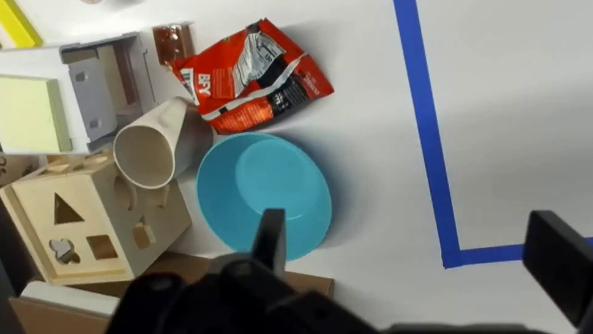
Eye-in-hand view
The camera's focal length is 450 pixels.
Estimate the camera's range to the blue tape @ (426,118). Answer: 0.525 m.
Estimate the camera's range to the round light-blue bowl @ (264,187). Answer: 0.614 m.
Estimate the camera's range to the spot at (320,141). Answer: 0.574 m.
Estimate the camera's range to the spot at (547,151). Answer: 0.501 m.
Estimate the camera's range to the spot at (105,65). Answer: 0.549 m.
Estimate the camera's range to the spot at (333,319). Answer: 0.088 m.
The spot at (13,211) closer than the spot at (519,57)? Answer: No.
